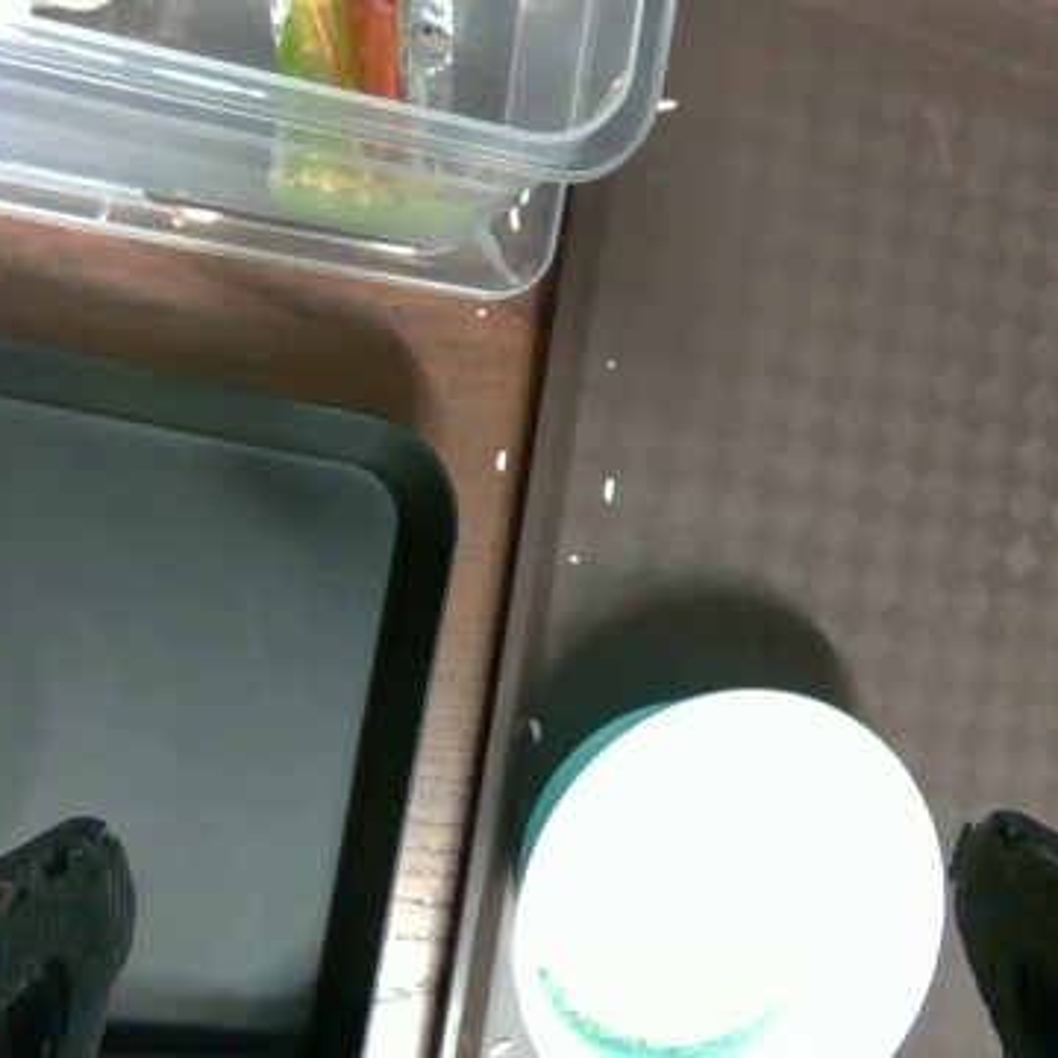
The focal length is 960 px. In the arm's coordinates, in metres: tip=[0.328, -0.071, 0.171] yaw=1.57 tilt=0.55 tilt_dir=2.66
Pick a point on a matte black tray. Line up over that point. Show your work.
Matte black tray: pixel (16, 589)
Where the gripper would land: (358, 665)
Offset right in the picture: about -0.087 m
Offset up in the picture: about 0.022 m
Picture right, in the arm's axes = (cos(yaw), sin(yaw)) = (cos(1.57), sin(1.57)) = (0.001, 1.000)
Picture up, in the arm's axes = (-sin(yaw), cos(yaw)) = (-1.000, 0.001)
Move = offset right * picture right + offset up * picture up = -0.087 * (0.001, 1.000) + 0.022 * (-1.000, 0.001) = (-0.022, -0.087) m
Goal = tip + move = (0.328, -0.071) + (-0.022, -0.087) = (0.306, -0.158) m
Distance to move = sqrt((-0.022)^2 + (-0.087)^2) = 0.090 m
Lined up before moving (within 0.02 m)? 0.090 >= 0.02, so no
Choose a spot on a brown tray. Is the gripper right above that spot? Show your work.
Brown tray: pixel (950, 407)
Where the gripper would land: (358, 665)
Offset right in the picture: about 0.191 m
Offset up in the picture: about 0.081 m
Picture right, in the arm's axes = (cos(yaw), sin(yaw)) = (cos(1.57), sin(1.57)) = (0.001, 1.000)
Picture up, in the arm's axes = (-sin(yaw), cos(yaw)) = (-1.000, 0.001)
Move = offset right * picture right + offset up * picture up = 0.191 * (0.001, 1.000) + 0.081 * (-1.000, 0.001) = (-0.081, 0.191) m
Goal = tip + move = (0.328, -0.071) + (-0.081, 0.191) = (0.247, 0.120) m
Distance to move = sqrt((-0.081)^2 + 0.191^2) = 0.207 m
Lined up (within 0.02 m)? 0.207 >= 0.02, so no
